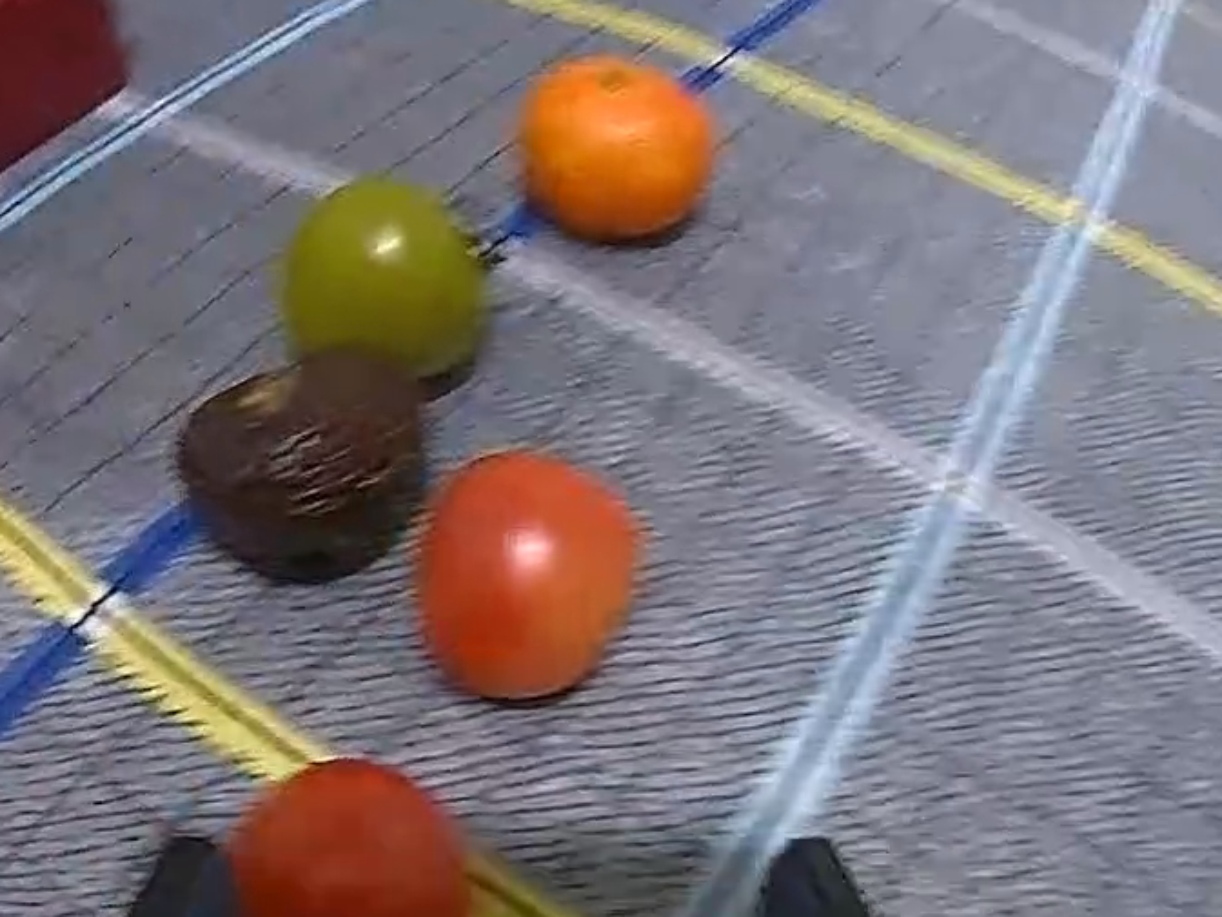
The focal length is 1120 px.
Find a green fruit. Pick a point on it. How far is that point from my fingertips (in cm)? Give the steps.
Where the fingertips would meet: at (508, 882), depth ≈ 12.9 cm
Green fruit: at (382, 273), depth ≈ 17.4 cm
Forward = object depth - fingertip depth = 17.4 - 12.9 = 4.5 cm
Right of the fingertips ≈ -2.0 cm
Down from the fingertips ≈ -8.5 cm
Straight-line distance = √(forward² + right² + down²) = √(4.5² + (-2.0)² + (-8.5)²) = 9.8 cm
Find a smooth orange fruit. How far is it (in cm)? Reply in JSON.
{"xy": [614, 142], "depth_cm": 20.5}
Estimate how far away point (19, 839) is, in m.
0.148
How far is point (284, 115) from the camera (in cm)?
25.1
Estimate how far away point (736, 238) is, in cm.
22.8
